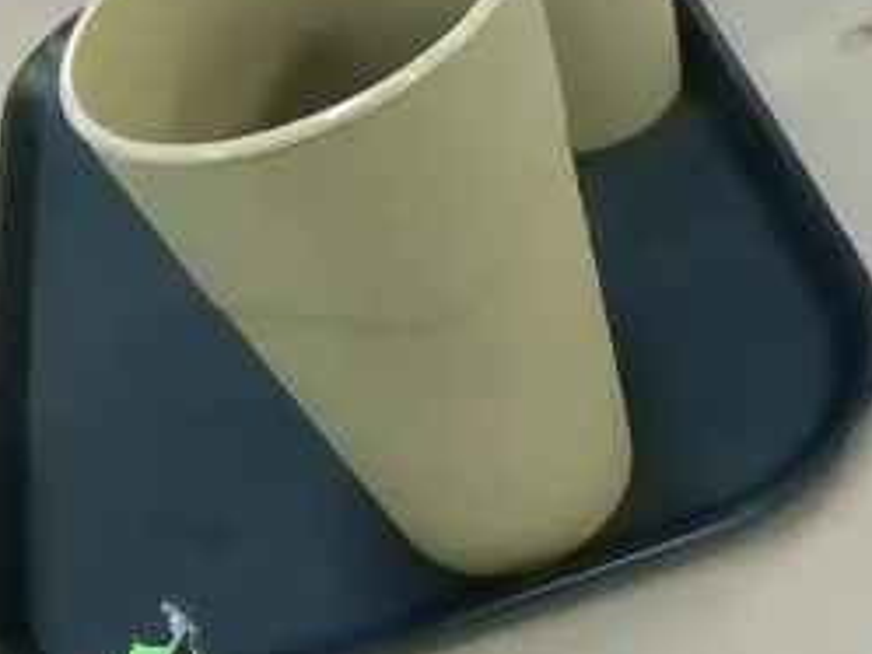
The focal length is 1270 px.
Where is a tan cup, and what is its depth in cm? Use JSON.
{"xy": [376, 26], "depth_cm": 26.2}
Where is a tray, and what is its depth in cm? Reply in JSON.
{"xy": [152, 477], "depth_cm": 35.9}
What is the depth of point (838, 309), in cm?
33.1
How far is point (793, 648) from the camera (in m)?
0.28
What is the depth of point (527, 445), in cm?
27.0
